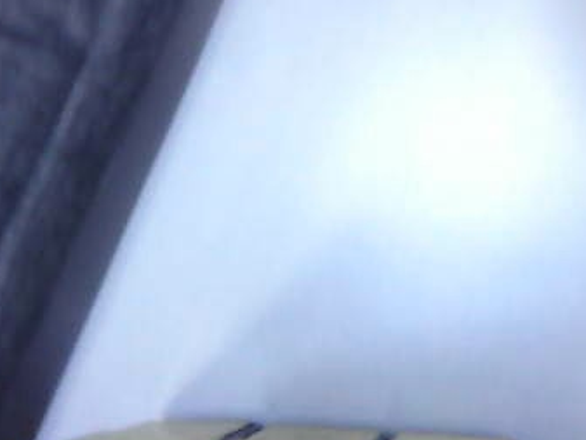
Quick check: how far is the surface at (x=160, y=65) from the surface at (x=576, y=141)? Answer in a sentence.

In the real scene, the surface at (x=160, y=65) and the surface at (x=576, y=141) are separated by 7.1 cm, point to point.

Quick check: how far is the surface at (x=313, y=353) from the surface at (x=360, y=75)? Answer in a sentence.

In the real scene, the surface at (x=313, y=353) and the surface at (x=360, y=75) are separated by 4.6 cm, point to point.

Quick check: how far is the surface at (x=315, y=96) from the surface at (x=484, y=155)? Answer in a sentence.

In the real scene, the surface at (x=315, y=96) and the surface at (x=484, y=155) are separated by 3.0 cm, point to point.

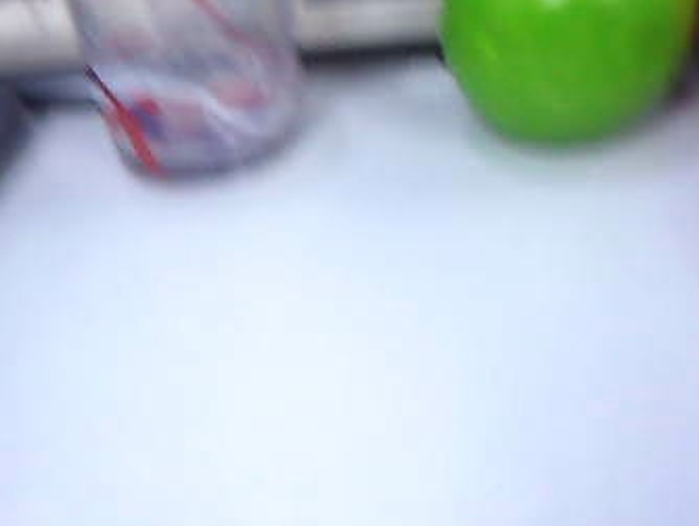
Quick check: how far is the surface at (x=178, y=428) from the surface at (x=492, y=359)? Answer in a sentence.

In the real scene, the surface at (x=178, y=428) and the surface at (x=492, y=359) are separated by 8.1 cm, point to point.

Quick check: how far is the surface at (x=474, y=168) from the surface at (x=162, y=61)? Answer in a sentence.

In the real scene, the surface at (x=474, y=168) and the surface at (x=162, y=61) are separated by 10.7 cm, point to point.

Quick check: how far is the surface at (x=476, y=386) from the surface at (x=214, y=198)? Answer in a sentence.

In the real scene, the surface at (x=476, y=386) and the surface at (x=214, y=198) are separated by 12.7 cm, point to point.

